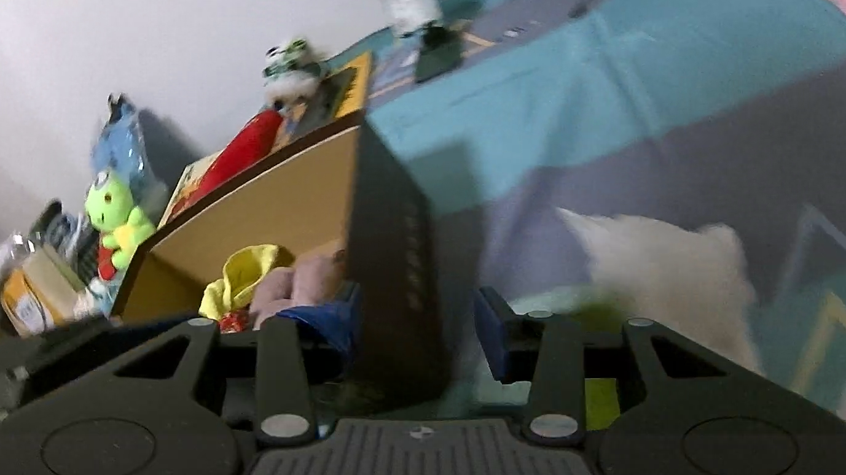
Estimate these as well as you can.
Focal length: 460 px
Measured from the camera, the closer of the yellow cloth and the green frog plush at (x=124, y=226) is the yellow cloth.
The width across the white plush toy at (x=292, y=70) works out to 9.9 cm.
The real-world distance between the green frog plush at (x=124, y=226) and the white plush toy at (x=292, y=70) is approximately 43.7 cm.
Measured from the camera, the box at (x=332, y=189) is 42.3 cm away.
